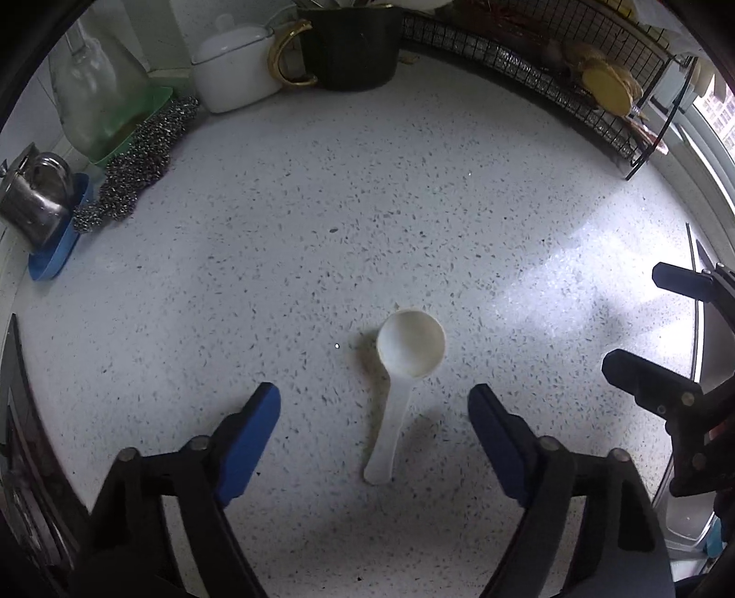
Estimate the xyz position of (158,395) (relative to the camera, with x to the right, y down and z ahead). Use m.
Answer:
(-0.123, 0.050, 0.121)

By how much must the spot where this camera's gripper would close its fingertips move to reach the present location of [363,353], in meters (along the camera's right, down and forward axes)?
(-0.004, -0.013, 0.002)

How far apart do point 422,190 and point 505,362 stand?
0.112 metres

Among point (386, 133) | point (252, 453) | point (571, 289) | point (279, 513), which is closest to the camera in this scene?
point (252, 453)

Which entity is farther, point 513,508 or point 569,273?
point 569,273

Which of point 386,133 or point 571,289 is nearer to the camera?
point 571,289

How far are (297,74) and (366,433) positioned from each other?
27.6 centimetres

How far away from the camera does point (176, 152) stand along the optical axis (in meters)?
0.173

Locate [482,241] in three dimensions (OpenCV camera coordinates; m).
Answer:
(0.064, -0.039, 0.151)

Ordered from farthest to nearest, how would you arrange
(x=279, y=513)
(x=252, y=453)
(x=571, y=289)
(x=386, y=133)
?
(x=386, y=133) → (x=571, y=289) → (x=279, y=513) → (x=252, y=453)

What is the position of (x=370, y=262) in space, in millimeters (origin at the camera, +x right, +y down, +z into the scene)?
(-1, -24, 146)

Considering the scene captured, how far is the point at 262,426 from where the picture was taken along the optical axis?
0.296ft

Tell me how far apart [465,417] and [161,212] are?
239 mm

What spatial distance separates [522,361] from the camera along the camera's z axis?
0.133 m

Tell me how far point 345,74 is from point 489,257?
7.54 inches

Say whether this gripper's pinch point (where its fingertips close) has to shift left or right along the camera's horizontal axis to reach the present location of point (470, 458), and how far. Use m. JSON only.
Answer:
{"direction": "right", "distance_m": 0.049}

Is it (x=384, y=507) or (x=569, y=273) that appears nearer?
(x=384, y=507)

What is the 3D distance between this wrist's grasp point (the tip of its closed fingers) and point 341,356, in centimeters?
1.9

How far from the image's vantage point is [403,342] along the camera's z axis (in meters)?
0.124

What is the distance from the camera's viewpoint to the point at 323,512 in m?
0.109

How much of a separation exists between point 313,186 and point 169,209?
112 millimetres

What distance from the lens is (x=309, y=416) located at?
0.404 feet

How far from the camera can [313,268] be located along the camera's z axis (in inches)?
5.66

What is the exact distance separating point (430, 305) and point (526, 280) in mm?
63

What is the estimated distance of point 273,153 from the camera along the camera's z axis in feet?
0.552

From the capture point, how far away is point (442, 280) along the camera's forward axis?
14.4 cm

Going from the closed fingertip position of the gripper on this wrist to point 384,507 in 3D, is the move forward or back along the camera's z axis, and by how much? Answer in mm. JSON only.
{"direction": "back", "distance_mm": 19}
